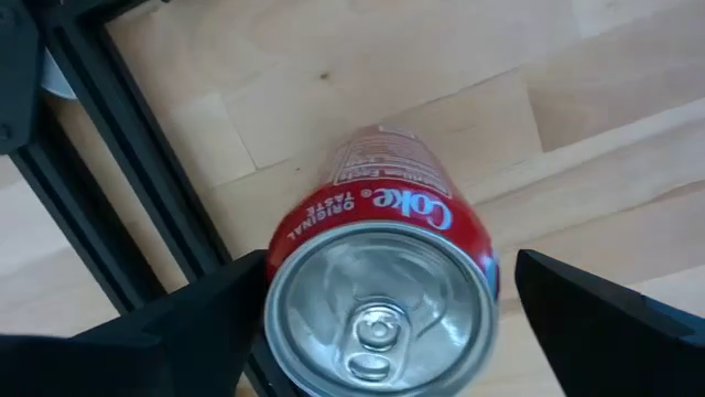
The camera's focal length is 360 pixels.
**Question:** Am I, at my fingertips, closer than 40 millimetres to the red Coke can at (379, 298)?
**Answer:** Yep

